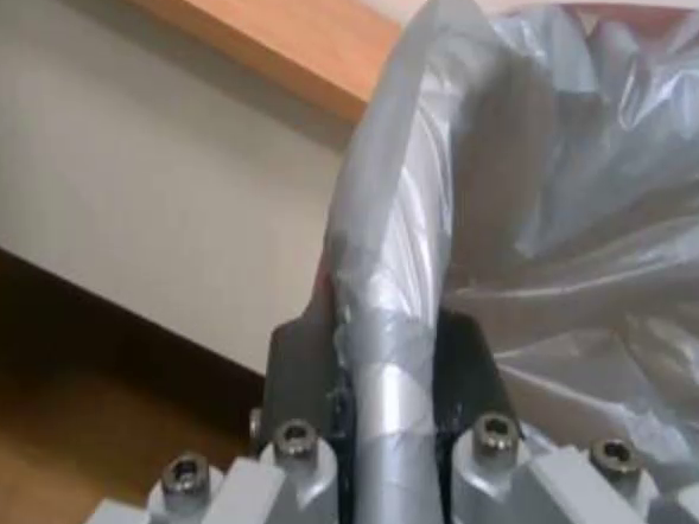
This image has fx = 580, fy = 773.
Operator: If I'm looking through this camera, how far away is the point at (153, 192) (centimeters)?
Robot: Roughly 36.6 centimeters
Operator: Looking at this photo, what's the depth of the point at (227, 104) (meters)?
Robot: Roughly 0.347 meters
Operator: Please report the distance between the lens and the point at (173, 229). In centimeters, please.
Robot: Roughly 37.3 centimeters
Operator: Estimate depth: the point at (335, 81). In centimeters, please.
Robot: Roughly 33.5 centimeters
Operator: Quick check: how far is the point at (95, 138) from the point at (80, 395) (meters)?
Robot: Roughly 0.334 meters
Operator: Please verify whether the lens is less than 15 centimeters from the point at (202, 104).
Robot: No
